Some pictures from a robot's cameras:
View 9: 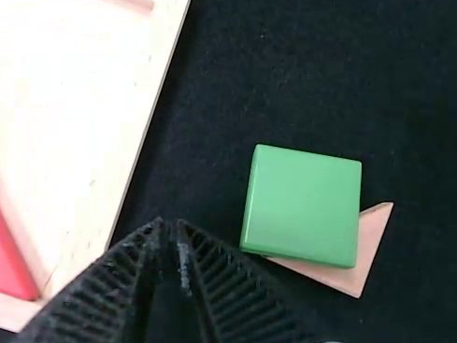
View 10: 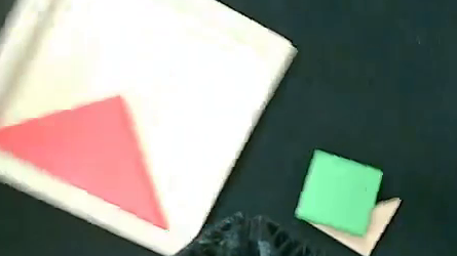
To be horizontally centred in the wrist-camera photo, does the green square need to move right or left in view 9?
left
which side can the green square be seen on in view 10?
right
